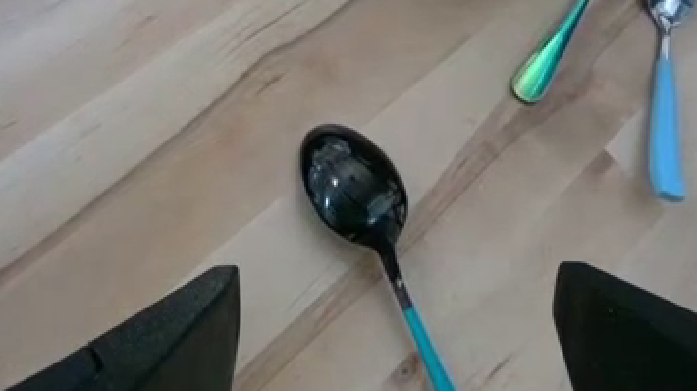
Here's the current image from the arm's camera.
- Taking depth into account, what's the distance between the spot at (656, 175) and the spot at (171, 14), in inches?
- 9.7 in
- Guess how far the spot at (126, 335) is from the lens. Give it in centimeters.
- 7.9 cm
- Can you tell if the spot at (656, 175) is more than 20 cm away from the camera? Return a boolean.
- true
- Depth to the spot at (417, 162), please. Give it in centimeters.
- 30.2 cm
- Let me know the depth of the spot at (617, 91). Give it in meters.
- 0.339 m
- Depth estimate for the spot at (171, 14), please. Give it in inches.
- 11.8 in
